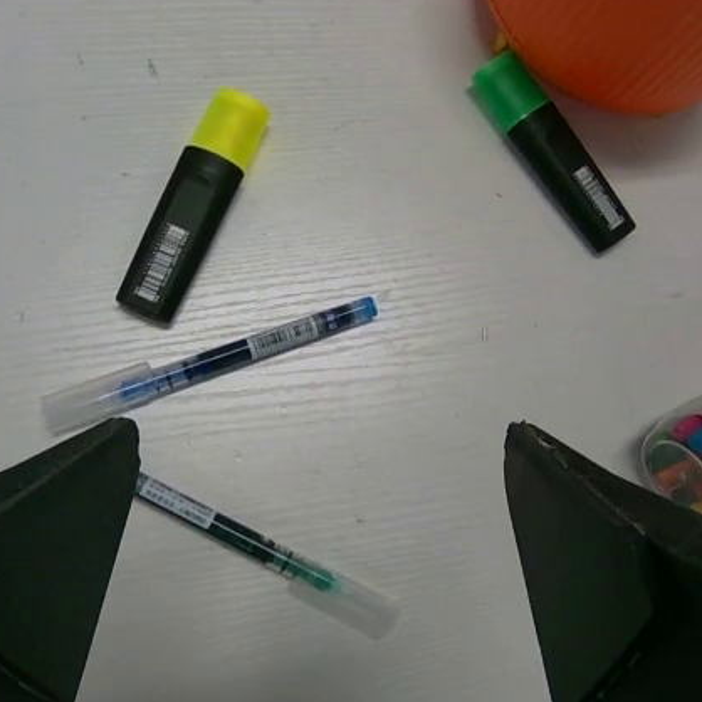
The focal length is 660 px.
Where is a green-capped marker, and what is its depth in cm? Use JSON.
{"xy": [553, 148], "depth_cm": 31.0}
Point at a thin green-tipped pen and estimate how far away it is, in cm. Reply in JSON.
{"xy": [264, 553], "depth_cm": 26.3}
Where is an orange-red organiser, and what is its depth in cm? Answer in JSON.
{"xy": [640, 27], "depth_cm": 25.8}
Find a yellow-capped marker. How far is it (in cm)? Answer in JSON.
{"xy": [195, 205], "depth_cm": 27.3}
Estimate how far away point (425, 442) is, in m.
0.286
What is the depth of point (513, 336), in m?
0.303
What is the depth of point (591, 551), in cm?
9.7
